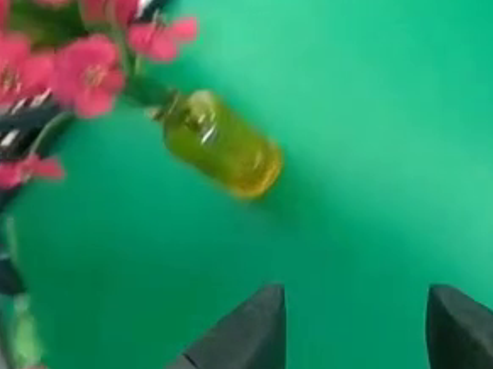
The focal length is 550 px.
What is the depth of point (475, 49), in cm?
45.3
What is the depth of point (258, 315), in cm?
8.8
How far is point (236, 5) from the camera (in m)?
0.66
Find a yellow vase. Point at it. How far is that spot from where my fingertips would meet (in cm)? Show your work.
Where the fingertips would meet: at (359, 311), depth: about 10.9 cm
Yellow vase: at (209, 137), depth: about 45.3 cm
Ahead = object depth - fingertip depth = 45.3 - 10.9 = 34.4 cm
Right of the fingertips: about -9.0 cm
Down from the fingertips: about -8.5 cm
Distance = sqrt(ahead^2 + right^2 + down^2) = sqrt(34.4^2 + (-9.0)^2 + (-8.5)^2) = 36.6 cm
